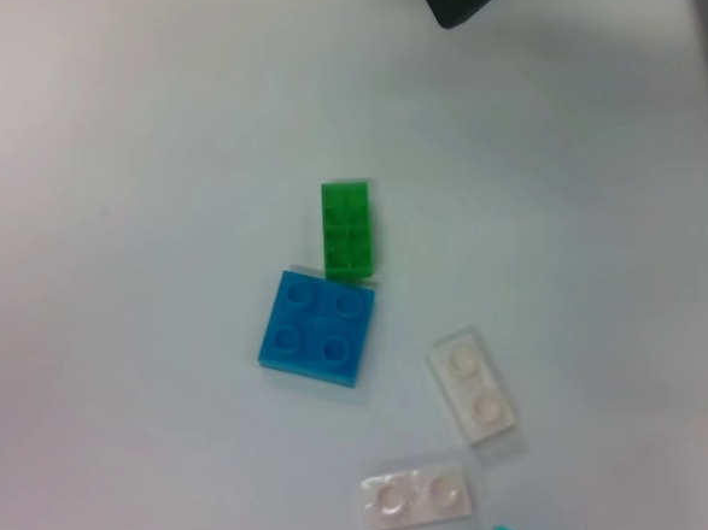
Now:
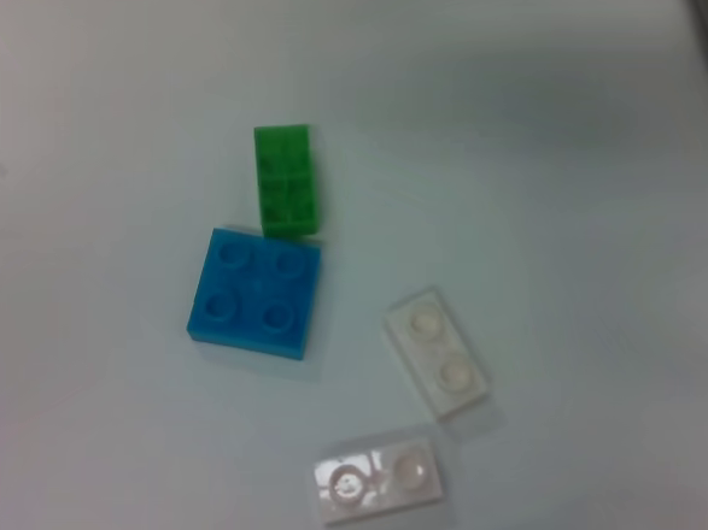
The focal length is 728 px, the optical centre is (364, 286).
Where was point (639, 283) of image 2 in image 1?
[657, 332]
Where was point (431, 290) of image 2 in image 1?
[469, 331]
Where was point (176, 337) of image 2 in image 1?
[248, 363]
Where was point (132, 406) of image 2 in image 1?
[210, 421]
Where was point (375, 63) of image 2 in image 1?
[428, 123]
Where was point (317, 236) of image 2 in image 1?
[373, 278]
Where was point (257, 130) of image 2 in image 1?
[324, 186]
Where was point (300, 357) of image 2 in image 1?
[354, 385]
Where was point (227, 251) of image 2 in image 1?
[294, 291]
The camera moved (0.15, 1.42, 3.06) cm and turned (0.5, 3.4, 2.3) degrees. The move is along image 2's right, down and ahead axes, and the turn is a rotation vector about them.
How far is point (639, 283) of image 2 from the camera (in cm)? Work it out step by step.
In image 1: (657, 332)
Lens distortion: small
With the camera's turn undone = (657, 332) rotated by (-0.5, -3.4, -2.3) degrees = (610, 327)
Disparity in y = 327 − 283 = 44 px
Pixels from centre = 327 − 286 = 41 px
Depth = (focal length × move down − pixels from centre × move ahead) ÷ disparity = (728 × 1.42 − 41 × 3.06) ÷ 44 = (1033.76 − 125.46) ÷ 44 = 908.3 ÷ 44 = 20.6 cm
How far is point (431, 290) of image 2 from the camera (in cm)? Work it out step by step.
In image 1: (469, 331)
Lens distortion: small
With the camera's turn undone = (469, 331) rotated by (-0.5, -3.4, -2.3) degrees = (427, 334)
Disparity in y = 334 − 290 = 44 px
Pixels from centre = 334 − 286 = 48 px
Depth = (focal length × move down − pixels from centre × move ahead) ÷ disparity = (728 × 1.42 − 48 × 3.06) ÷ 44 = (1033.76 − 146.88) ÷ 44 = 886.88 ÷ 44 = 20.2 cm
